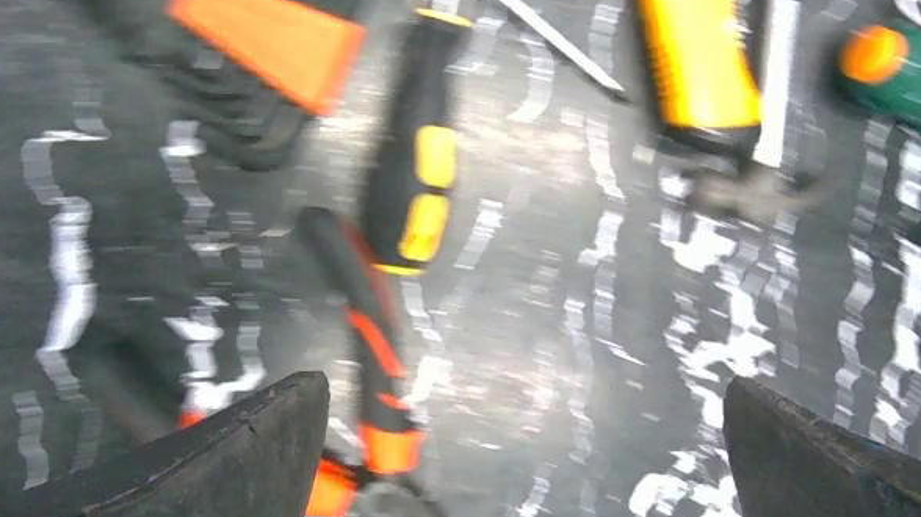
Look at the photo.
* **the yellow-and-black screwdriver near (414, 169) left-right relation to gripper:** left
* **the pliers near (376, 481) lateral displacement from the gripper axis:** 5.7 cm to the left
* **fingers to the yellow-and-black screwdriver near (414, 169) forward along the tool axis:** 9.5 cm
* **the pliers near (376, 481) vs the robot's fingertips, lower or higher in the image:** lower
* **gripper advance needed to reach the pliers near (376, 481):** 3.1 cm
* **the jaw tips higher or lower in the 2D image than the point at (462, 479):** higher
